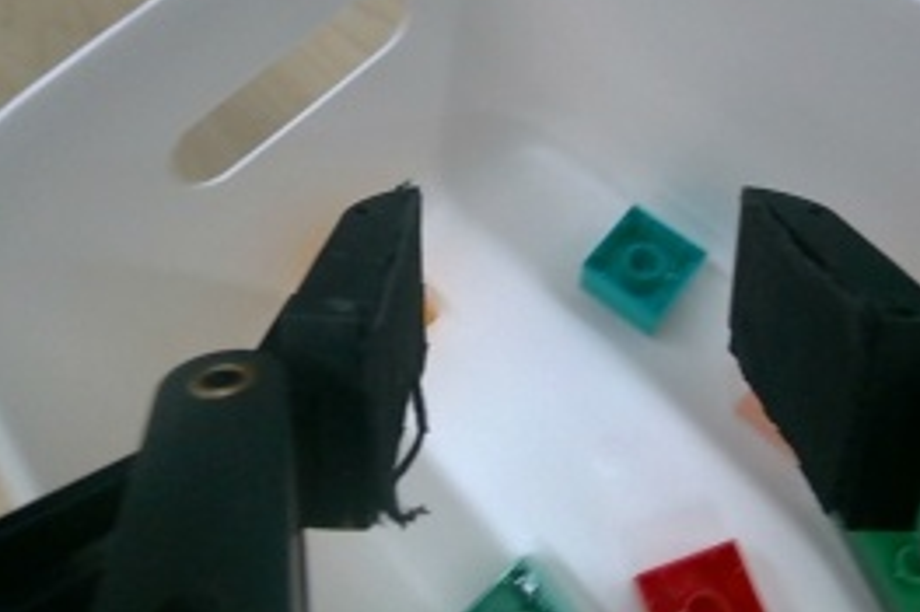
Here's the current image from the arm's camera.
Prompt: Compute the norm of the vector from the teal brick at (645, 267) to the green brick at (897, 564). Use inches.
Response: roughly 4 inches

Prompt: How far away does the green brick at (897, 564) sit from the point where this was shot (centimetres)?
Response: roughly 21 centimetres

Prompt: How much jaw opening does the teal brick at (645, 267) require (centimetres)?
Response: roughly 3 centimetres

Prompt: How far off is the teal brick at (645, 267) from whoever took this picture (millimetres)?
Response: roughly 265 millimetres

